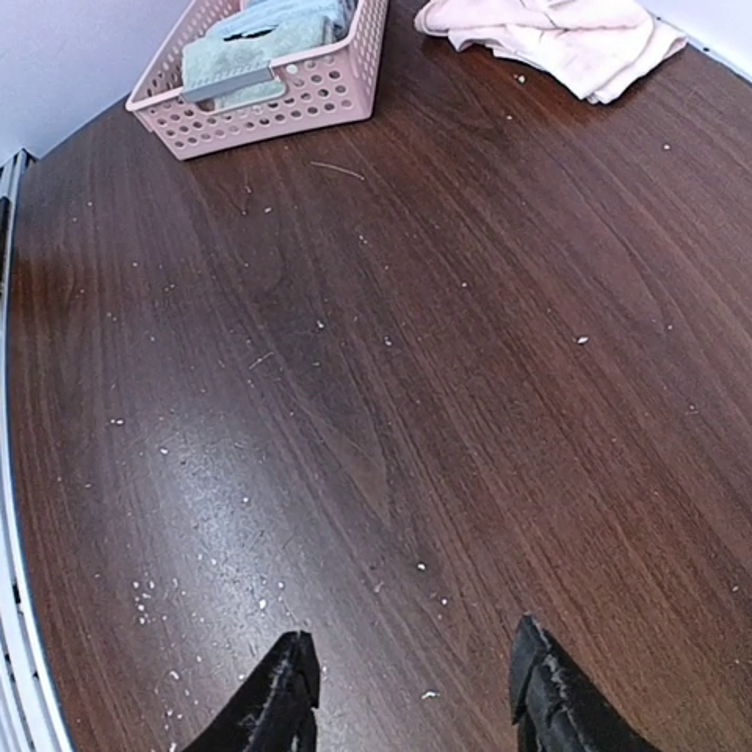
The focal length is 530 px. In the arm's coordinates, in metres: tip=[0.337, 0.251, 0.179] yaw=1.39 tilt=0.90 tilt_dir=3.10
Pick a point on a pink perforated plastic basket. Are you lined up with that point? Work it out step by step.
Pink perforated plastic basket: pixel (329, 82)
Where the gripper would land, going straight down: (476, 637)
Error right in the image: about -0.077 m
Error up in the image: about 0.374 m
Image right, in the arm's axes = (cos(yaw), sin(yaw)) = (cos(1.39), sin(1.39)) = (0.180, 0.984)
Image up, in the arm's axes = (-sin(yaw), cos(yaw)) = (-0.984, 0.180)
Move = error right * image right + error up * image up = -0.077 * (0.180, 0.984) + 0.374 * (-0.984, 0.180) = (-0.382, -0.008) m
New position = tip + move = (0.337, 0.251) + (-0.382, -0.008) = (-0.045, 0.243) m
Distance to move = sqrt((-0.382)^2 + (-0.008)^2) = 0.382 m
Lined up (within 0.02 m)? 0.382 >= 0.02, so no
